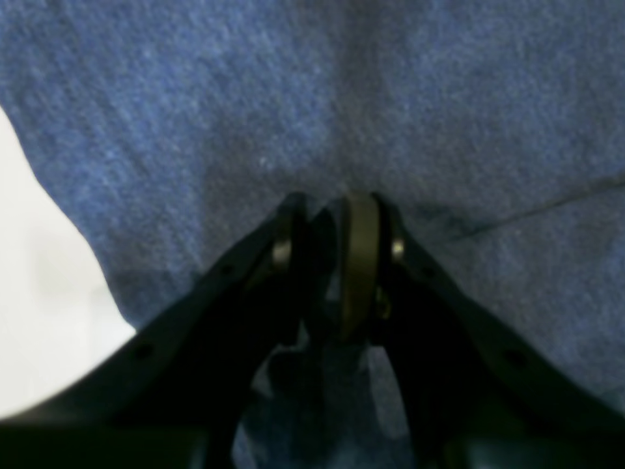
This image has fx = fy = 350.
(1) Let me know the depth of the spot at (549, 37). Use a full sentence.
Solution: The spot at (549, 37) lies at roughly 11.2 cm from the camera.
(2) depth of the spot at (105, 348)
Use a full sentence.
Solution: The spot at (105, 348) has a depth from the camera of 11.9 cm.
(3) Guess how far the spot at (493, 143) is from the lens. Use a full sentence.
Solution: The z-distance from the camera to the spot at (493, 143) is 11.6 cm.
(4) Give me the direct distance from the spot at (549, 37) to the spot at (443, 120). Use a full sentence.
Solution: The distance of the spot at (549, 37) from the spot at (443, 120) is about 4.5 cm.
(5) What's the straight distance from the spot at (25, 258) over to the spot at (105, 348)? Use a full sentence.
Solution: Taking depth into account, the spot at (25, 258) and the spot at (105, 348) are 3.6 cm apart.
